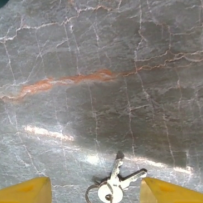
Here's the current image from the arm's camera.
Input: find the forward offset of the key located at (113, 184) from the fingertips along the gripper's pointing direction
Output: 0.021 meters
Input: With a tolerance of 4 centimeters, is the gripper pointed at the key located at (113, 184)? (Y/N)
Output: Y
